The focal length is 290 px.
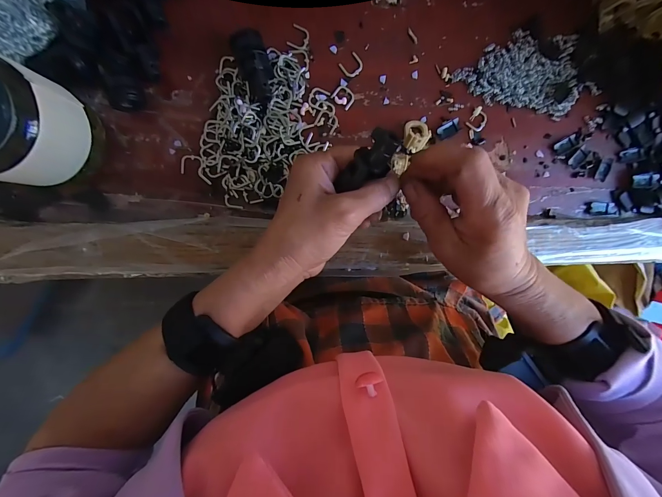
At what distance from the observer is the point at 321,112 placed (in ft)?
0.864

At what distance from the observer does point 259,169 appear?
25.8cm

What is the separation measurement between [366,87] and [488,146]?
5.11 inches

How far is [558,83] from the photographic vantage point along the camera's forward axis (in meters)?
0.279

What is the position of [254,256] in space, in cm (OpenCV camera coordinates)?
(-4.9, 0.5, 18.7)

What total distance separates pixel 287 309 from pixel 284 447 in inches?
6.24

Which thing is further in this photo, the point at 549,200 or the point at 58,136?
the point at 549,200

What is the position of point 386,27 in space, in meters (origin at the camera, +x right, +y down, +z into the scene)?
(0.050, -0.201, 0.267)

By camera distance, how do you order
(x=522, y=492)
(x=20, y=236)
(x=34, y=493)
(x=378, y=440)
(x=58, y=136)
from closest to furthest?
(x=522, y=492) < (x=378, y=440) < (x=34, y=493) < (x=58, y=136) < (x=20, y=236)

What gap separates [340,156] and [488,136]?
0.583 ft

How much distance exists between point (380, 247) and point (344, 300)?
0.258ft

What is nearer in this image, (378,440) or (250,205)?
(378,440)

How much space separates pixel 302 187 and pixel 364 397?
0.121 meters

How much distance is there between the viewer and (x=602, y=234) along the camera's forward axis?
285mm

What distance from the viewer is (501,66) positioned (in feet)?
0.899

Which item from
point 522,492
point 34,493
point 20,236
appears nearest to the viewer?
point 522,492

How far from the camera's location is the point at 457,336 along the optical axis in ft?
0.933

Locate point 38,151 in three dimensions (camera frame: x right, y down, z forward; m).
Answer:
(-0.188, -0.062, 0.189)

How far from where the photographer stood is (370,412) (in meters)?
0.137

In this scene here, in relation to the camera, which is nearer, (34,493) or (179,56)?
(34,493)

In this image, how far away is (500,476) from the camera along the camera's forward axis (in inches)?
4.21

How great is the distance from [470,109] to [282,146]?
18.0cm

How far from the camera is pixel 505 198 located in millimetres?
158
